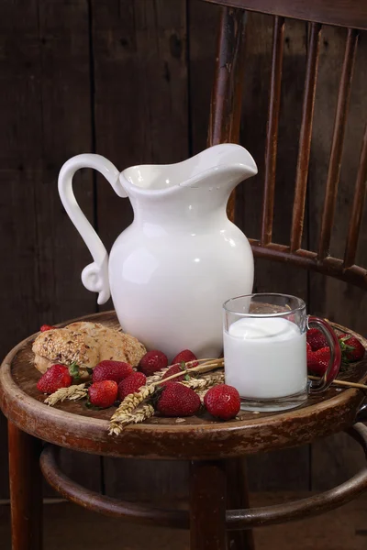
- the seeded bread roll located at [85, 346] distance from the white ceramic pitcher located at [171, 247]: 14.0 centimetres
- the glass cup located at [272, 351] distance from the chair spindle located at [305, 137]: 41.2 centimetres
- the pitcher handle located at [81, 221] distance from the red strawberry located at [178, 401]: 31.7 centimetres
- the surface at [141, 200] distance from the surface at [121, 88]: 53.3 centimetres
